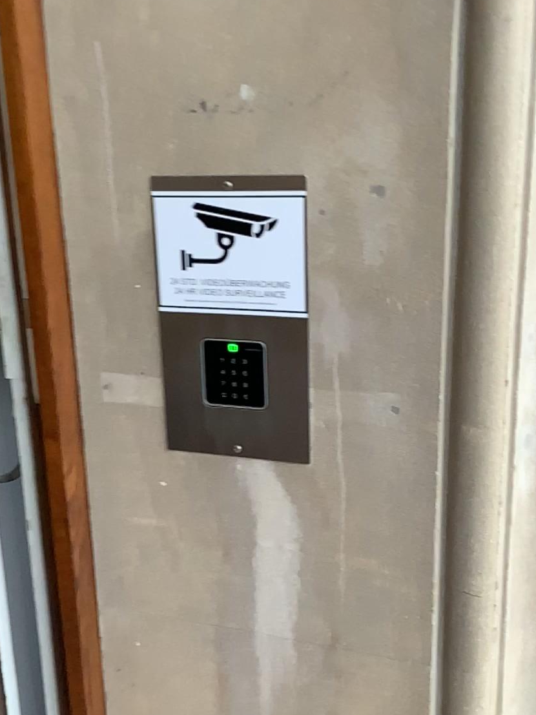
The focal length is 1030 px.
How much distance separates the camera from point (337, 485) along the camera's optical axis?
1.28m

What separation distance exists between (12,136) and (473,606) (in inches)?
31.7

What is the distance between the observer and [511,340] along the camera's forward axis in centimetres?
121

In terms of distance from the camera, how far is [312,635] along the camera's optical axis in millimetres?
1342

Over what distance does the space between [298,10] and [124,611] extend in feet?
2.73

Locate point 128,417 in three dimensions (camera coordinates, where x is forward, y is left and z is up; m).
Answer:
(1.37, 0.19, -0.08)

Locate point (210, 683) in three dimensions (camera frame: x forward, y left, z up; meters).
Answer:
(1.43, 0.08, -0.46)

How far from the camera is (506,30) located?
3.61ft

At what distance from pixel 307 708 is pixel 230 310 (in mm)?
552

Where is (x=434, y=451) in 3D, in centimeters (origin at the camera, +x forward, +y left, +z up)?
(122, -20, -11)

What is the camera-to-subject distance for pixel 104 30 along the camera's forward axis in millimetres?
1249

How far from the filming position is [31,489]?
1.43 m

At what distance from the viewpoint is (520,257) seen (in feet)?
3.98

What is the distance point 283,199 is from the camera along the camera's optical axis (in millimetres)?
1212

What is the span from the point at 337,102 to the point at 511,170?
20 centimetres

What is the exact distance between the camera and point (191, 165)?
125 cm
